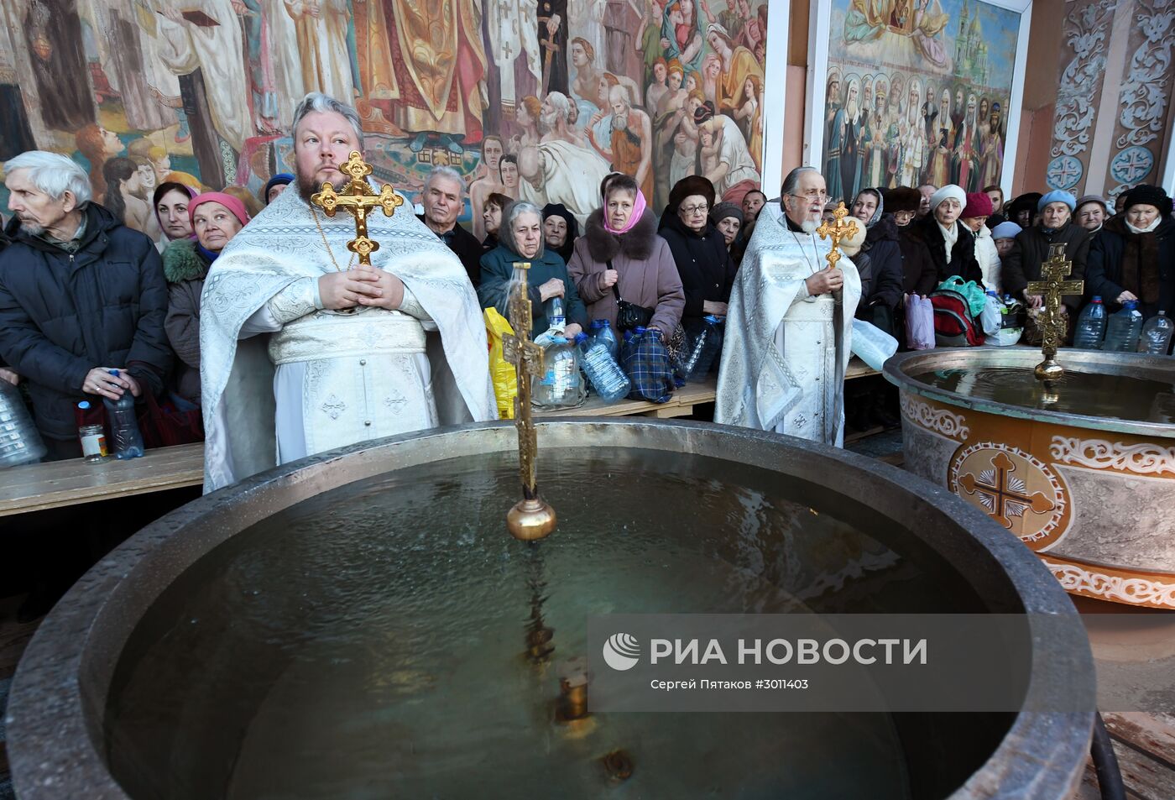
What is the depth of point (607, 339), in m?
3.83
